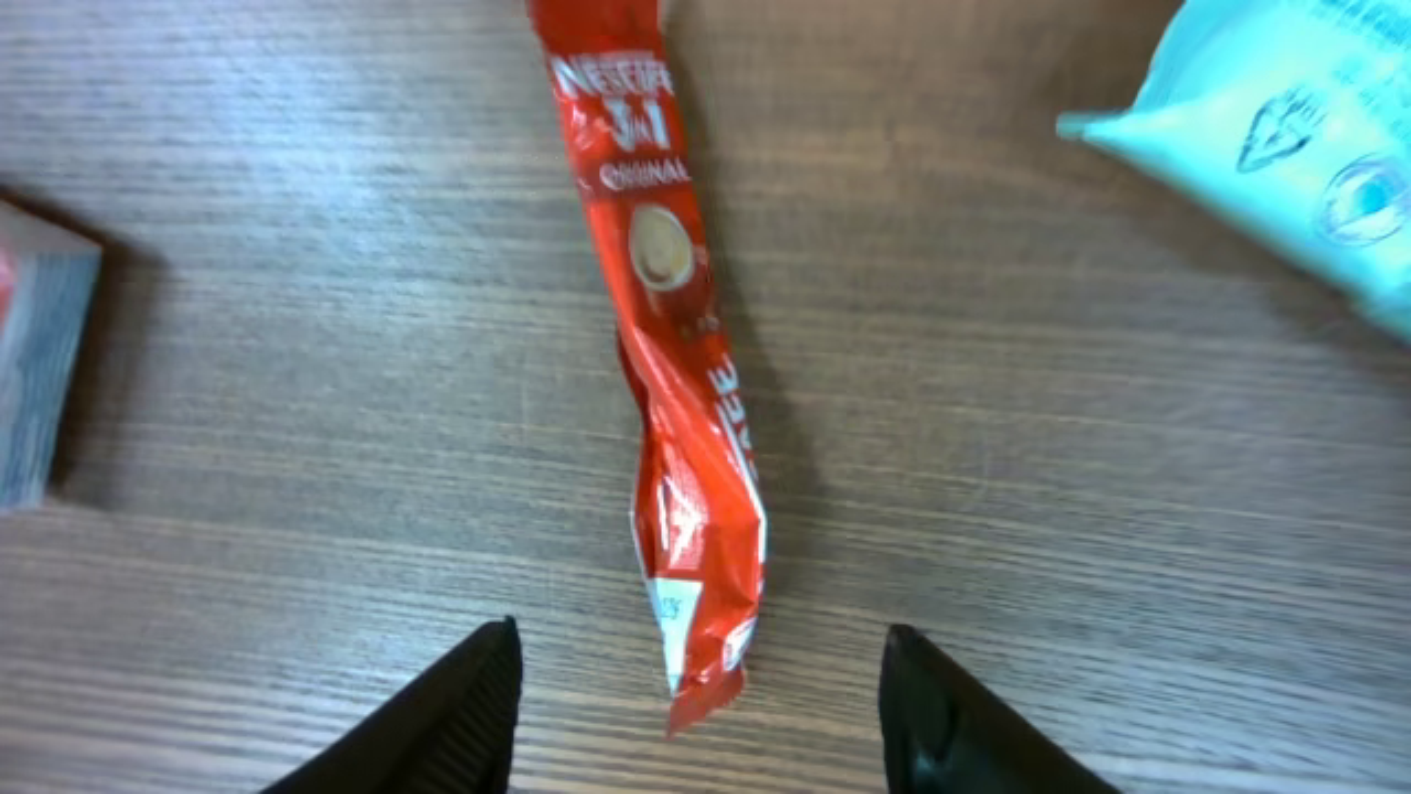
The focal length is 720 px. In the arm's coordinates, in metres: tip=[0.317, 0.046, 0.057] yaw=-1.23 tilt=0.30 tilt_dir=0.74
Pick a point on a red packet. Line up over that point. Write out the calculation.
Red packet: pixel (697, 510)
Spot straight below the gripper: (720, 563)
Gap right in the image ≈ -0.004 m
Gap up in the image ≈ 0.009 m
Image right, in the arm's axes = (cos(yaw), sin(yaw)) = (cos(-1.23), sin(-1.23)) = (0.334, -0.942)
Image up, in the arm's axes = (-sin(yaw), cos(yaw)) = (0.942, 0.334)
Move = gap right * image right + gap up * image up = -0.004 * (0.334, -0.942) + 0.009 * (0.942, 0.334) = (0.007, 0.007) m
Target = tip + move = (0.317, 0.046) + (0.007, 0.007) = (0.324, 0.053) m
Length of the move = sqrt(0.007^2 + 0.007^2) = 0.010 m
Lined up to begin with (within 0.02 m)? 0.010 < 0.02, so yes
